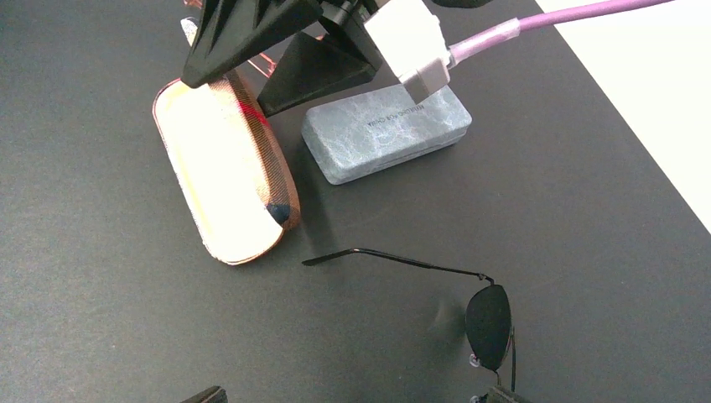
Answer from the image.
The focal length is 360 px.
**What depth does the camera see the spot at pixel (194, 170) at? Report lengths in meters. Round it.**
0.25 meters

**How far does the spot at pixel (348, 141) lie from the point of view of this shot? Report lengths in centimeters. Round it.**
30 centimeters

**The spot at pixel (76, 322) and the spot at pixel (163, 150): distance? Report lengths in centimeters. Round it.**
13 centimeters

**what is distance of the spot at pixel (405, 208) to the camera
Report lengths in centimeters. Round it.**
32 centimeters

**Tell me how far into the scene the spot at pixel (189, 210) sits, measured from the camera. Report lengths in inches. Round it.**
10 inches

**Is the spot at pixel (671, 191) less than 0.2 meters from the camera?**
no

